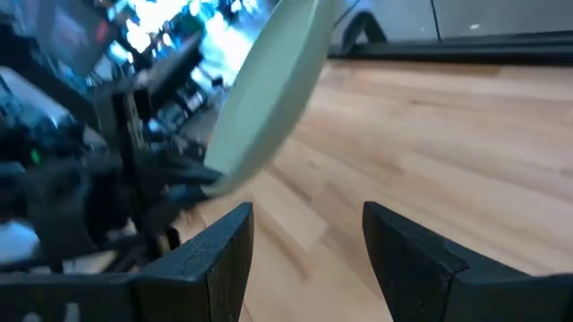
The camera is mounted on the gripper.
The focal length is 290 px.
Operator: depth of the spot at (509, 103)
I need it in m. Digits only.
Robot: 0.282
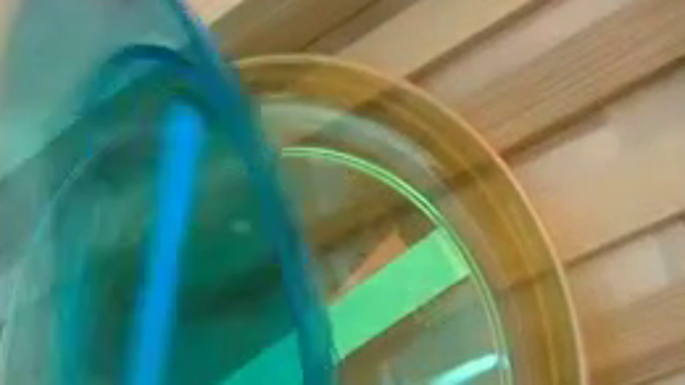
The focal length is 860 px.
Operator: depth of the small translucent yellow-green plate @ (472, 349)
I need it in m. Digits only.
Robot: 0.173
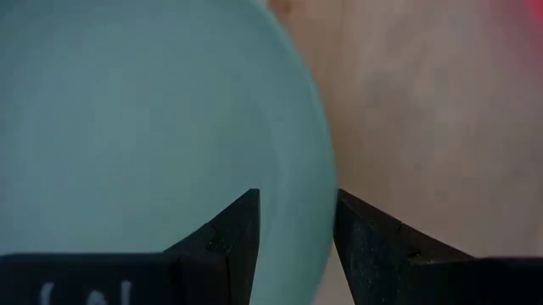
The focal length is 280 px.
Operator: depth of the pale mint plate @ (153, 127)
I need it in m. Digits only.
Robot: 0.142
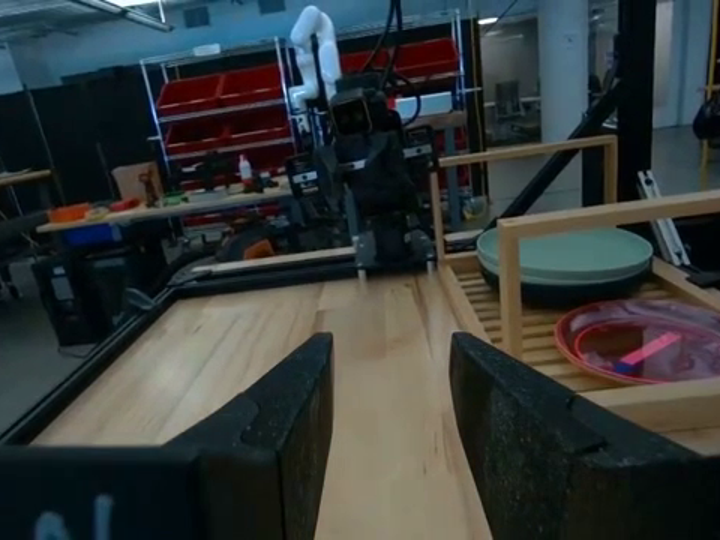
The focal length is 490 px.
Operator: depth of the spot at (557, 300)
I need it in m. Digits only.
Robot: 0.541
